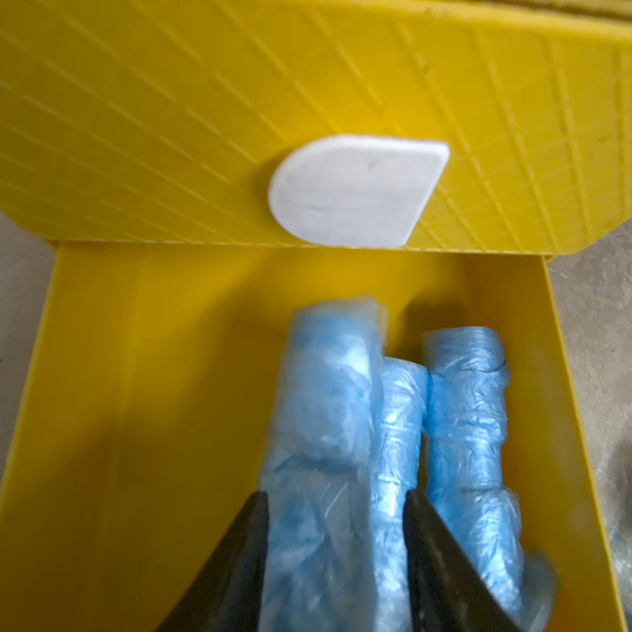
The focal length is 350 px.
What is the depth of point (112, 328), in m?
0.153
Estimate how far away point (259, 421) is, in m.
0.166
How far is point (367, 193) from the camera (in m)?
0.080
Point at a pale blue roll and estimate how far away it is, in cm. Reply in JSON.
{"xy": [314, 475], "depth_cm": 10.2}
